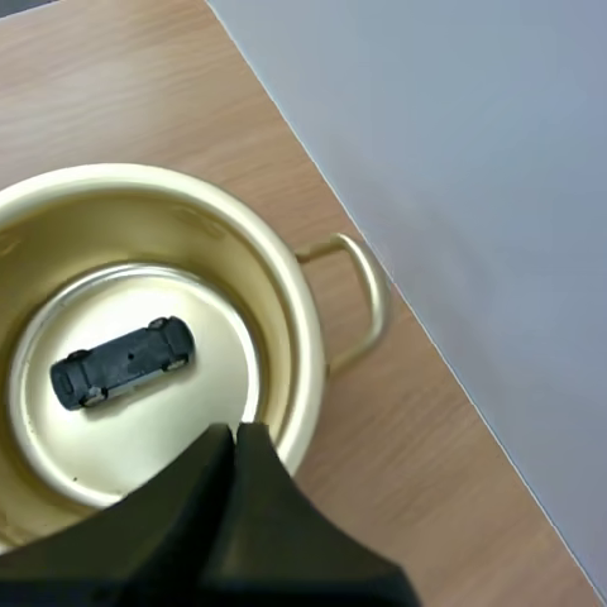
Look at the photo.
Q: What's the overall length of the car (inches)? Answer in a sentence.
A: I make the car about 2.7 inches.
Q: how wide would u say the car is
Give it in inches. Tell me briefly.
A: Somewhere near 1.0 inches.
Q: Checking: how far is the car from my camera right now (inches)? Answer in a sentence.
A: I'd estimate 9.4 inches.
